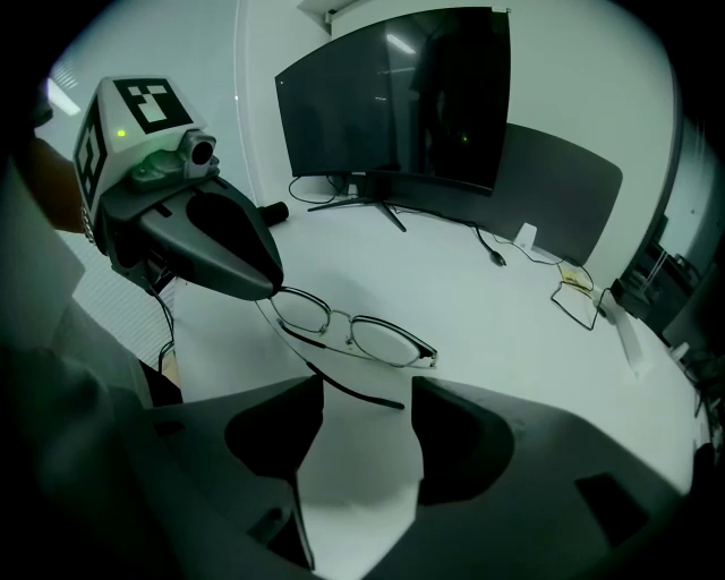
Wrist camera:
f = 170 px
**Question:** Locate the white table and estimate the distance from the camera (centimeters). Answer "skip" if you can't see it.
**Answer:** column 510, row 340, 15.9 cm

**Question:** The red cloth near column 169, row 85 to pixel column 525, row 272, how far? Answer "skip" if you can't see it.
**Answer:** skip

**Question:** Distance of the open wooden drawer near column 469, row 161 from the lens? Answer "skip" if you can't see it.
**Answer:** skip

